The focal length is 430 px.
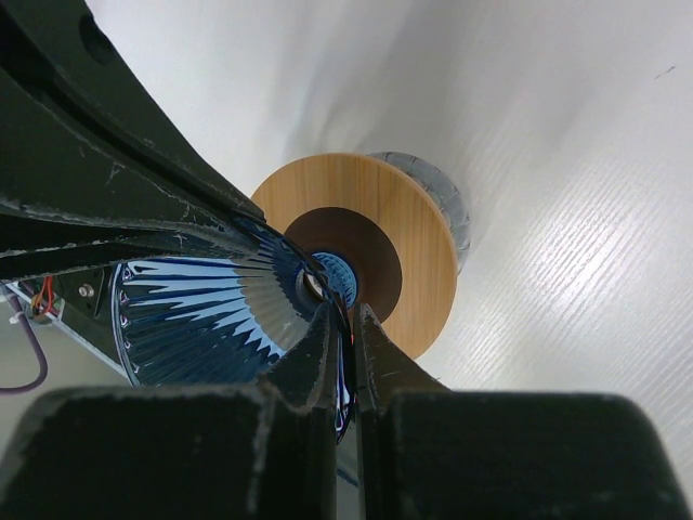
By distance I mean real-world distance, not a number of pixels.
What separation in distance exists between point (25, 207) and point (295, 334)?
139 millimetres

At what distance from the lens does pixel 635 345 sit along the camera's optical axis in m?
0.273

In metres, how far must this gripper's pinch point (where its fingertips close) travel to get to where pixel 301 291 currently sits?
0.051

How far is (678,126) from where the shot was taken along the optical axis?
233mm

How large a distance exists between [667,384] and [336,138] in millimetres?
276

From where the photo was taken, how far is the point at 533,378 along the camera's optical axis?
304 mm

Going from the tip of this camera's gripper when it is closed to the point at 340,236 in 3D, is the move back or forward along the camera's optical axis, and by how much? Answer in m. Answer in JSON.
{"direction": "forward", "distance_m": 0.053}

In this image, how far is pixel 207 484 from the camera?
2.9 centimetres

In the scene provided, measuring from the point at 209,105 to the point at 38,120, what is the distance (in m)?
0.289

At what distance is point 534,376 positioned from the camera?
0.303 meters

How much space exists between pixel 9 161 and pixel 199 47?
304mm

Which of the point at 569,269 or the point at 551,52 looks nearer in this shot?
the point at 551,52

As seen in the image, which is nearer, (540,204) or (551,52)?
(551,52)

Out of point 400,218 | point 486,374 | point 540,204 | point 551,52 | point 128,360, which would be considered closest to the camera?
point 128,360

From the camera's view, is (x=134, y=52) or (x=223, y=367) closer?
(x=223, y=367)

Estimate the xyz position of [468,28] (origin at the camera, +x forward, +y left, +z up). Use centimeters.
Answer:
(25.5, -7.1, 14.2)

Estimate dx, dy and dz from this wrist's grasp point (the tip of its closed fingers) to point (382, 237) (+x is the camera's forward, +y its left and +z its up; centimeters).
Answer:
(5.1, -1.6, 2.9)

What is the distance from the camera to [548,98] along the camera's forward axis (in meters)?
0.251

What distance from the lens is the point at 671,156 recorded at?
238mm

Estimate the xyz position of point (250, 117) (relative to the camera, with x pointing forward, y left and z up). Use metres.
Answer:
(0.323, 0.077, 0.111)

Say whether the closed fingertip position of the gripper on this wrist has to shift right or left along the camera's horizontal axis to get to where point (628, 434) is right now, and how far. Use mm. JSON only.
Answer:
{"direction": "right", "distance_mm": 22}

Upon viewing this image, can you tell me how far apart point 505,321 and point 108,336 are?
401 millimetres

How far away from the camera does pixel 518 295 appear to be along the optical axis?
0.953ft

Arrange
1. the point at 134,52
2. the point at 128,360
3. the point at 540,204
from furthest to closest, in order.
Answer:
1. the point at 134,52
2. the point at 540,204
3. the point at 128,360

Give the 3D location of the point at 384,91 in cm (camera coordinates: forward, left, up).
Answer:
(28.3, -2.3, 11.5)

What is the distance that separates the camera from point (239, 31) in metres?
0.307
